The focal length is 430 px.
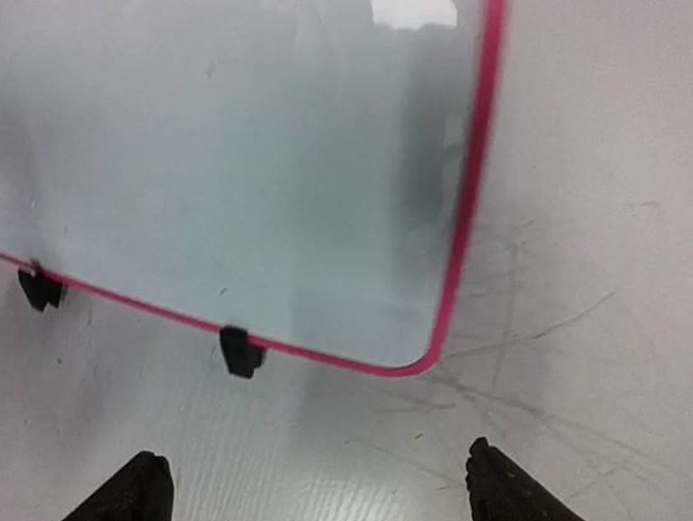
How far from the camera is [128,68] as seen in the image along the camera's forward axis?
112 millimetres

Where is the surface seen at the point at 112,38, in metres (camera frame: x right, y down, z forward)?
(-0.069, -0.067, 0.105)

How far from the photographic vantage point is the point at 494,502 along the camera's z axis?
7.9 centimetres

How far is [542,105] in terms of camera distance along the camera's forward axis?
25.3cm

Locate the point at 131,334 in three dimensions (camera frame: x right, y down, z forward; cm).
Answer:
(-13.5, 4.7, 24.8)

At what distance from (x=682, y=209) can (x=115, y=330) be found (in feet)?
1.231

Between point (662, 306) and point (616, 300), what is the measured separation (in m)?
0.033

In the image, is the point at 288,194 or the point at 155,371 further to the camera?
the point at 155,371

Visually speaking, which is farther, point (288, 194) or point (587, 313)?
point (587, 313)

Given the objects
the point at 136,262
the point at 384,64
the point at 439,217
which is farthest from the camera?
the point at 136,262

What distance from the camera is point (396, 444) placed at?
215 millimetres

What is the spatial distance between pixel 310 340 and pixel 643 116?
10.44 inches

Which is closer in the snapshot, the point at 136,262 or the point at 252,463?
the point at 136,262

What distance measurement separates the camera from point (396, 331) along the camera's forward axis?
179 millimetres

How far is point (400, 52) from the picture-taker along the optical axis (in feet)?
0.342

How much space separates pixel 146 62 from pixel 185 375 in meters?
0.184

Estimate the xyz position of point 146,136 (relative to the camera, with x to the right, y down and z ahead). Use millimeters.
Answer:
(-65, -41, 128)

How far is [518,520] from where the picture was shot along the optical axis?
0.223 ft

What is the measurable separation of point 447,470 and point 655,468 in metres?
0.130

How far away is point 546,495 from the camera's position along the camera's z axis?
70mm

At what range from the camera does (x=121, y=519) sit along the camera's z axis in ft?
0.211

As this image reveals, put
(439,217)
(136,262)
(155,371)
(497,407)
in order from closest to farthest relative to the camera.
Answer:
(439,217)
(136,262)
(497,407)
(155,371)

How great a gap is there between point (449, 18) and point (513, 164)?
0.165 m
